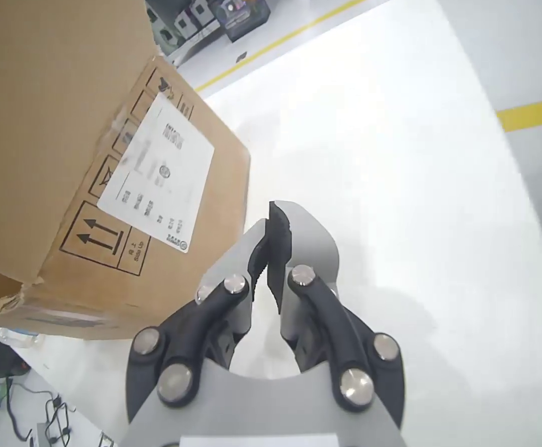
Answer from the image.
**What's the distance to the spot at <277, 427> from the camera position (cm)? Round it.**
5 centimeters.

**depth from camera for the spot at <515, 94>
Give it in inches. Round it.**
The depth is 29 inches.

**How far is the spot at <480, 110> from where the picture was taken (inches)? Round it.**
The camera is 7 inches from the spot at <480, 110>.

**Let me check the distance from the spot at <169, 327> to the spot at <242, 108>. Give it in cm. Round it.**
Roughly 39 centimeters.

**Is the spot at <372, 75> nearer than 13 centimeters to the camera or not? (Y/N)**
N

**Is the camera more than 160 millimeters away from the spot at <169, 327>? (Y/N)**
N

